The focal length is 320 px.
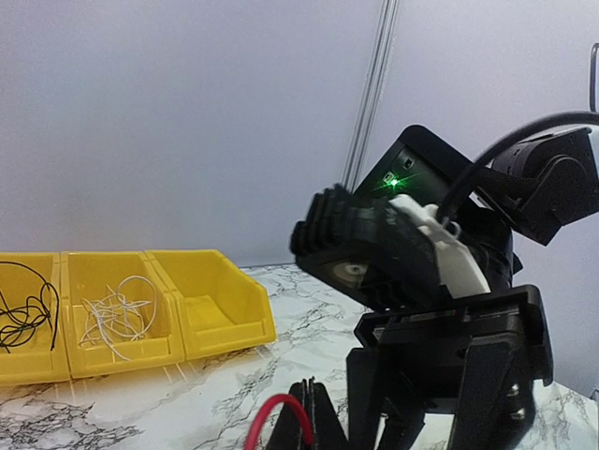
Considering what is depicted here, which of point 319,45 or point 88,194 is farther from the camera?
point 319,45

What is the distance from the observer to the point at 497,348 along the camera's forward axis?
0.319 feet

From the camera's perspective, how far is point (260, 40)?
1.746 feet

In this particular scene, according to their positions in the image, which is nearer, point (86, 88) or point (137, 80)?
point (86, 88)

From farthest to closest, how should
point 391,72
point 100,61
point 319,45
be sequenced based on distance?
1. point 391,72
2. point 319,45
3. point 100,61

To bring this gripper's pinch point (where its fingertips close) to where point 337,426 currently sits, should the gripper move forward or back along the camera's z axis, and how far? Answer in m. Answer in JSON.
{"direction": "back", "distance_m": 0.027}

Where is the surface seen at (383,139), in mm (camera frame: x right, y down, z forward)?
(196, -231, 756)

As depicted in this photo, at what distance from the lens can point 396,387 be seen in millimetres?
132

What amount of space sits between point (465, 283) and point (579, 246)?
524 millimetres

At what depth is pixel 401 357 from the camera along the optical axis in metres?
0.134

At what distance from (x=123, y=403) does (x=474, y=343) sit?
0.298 meters

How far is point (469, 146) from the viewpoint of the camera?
59.3cm

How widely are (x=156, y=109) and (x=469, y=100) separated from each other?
2.033ft

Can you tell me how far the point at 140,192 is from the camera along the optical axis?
486 millimetres

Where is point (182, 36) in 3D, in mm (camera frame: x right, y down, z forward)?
(-207, -330, 438)

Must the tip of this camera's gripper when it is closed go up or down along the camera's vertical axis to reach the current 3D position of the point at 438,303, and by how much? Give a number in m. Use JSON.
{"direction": "up", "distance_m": 0.021}

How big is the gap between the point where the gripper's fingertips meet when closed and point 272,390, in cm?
25.8

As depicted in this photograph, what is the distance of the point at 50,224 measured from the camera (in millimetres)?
391

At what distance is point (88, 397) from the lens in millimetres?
224

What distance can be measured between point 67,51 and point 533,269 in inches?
34.59

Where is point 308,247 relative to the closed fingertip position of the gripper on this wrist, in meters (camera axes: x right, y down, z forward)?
(0.000, -0.048, 0.013)

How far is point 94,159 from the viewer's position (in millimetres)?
416

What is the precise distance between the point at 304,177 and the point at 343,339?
0.396 metres

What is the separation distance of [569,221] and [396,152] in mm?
119

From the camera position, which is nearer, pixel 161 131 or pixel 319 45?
pixel 161 131

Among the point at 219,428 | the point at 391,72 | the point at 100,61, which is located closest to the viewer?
the point at 219,428

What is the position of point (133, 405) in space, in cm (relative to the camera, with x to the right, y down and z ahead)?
(-16.3, 16.5, 23.9)
